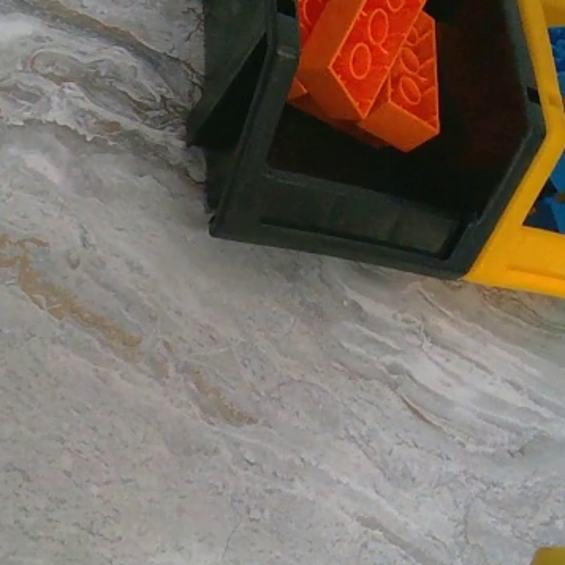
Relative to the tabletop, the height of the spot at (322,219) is 35 mm.
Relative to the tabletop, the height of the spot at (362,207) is 41 mm.
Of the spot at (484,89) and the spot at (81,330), the spot at (484,89) is higher.
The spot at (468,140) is 51 mm above the tabletop.
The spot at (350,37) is 56 mm above the tabletop.
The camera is 213 mm above the tabletop.
